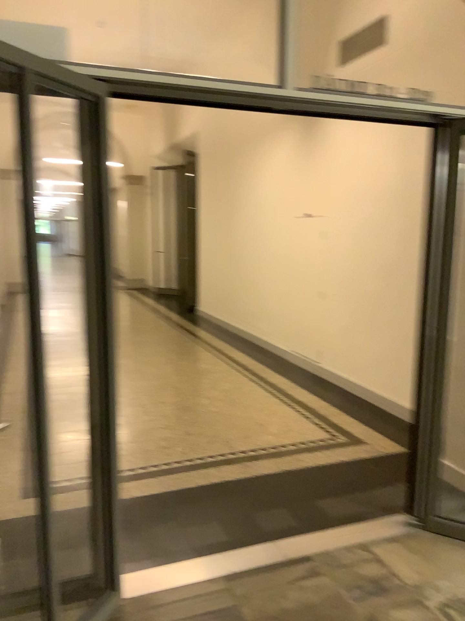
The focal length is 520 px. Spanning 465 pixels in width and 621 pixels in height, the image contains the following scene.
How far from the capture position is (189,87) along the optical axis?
209 centimetres

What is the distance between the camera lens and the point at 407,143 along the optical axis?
14.2ft

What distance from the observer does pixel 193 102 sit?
2.12m

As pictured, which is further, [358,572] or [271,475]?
[271,475]

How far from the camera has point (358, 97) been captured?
7.77ft

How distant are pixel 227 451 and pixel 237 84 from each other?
2.51m

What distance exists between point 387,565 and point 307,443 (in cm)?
143

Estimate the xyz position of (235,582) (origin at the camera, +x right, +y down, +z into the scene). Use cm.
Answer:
(2, 126, 234)

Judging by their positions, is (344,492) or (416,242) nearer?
(344,492)

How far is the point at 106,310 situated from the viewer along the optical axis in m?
2.10

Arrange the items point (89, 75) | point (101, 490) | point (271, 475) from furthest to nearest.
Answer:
point (271, 475), point (101, 490), point (89, 75)

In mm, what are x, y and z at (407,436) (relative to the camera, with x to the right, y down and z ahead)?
(1305, 988, 3842)

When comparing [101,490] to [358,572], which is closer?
[101,490]

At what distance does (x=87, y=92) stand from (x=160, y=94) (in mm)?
321

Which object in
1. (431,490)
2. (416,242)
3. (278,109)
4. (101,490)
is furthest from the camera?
(416,242)

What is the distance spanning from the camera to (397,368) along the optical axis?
14.9 ft

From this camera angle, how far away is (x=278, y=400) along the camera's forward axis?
4.88m

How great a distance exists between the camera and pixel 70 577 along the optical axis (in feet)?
6.86

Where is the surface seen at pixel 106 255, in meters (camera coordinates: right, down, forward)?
(-0.50, -0.20, 2.07)

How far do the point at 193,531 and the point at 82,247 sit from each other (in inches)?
64.2

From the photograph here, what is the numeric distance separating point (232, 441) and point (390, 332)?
1.76 m

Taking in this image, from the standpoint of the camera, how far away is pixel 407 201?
4340 millimetres

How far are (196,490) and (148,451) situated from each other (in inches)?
27.1
